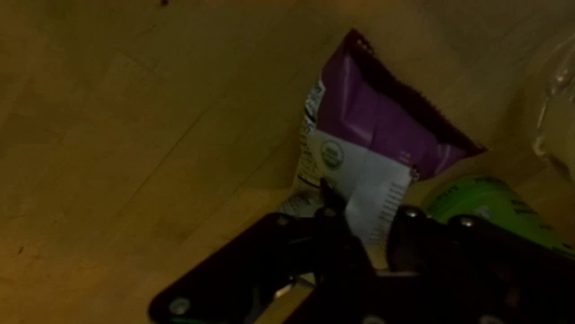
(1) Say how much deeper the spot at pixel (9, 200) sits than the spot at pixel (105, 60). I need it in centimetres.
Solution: 3.9cm
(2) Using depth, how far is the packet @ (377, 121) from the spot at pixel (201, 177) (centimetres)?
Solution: 11.1cm
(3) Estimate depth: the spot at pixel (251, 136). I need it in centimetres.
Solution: 18.4cm
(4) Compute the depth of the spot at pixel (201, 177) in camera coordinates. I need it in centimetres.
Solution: 19.7cm
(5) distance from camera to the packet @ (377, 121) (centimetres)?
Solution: 13.7cm
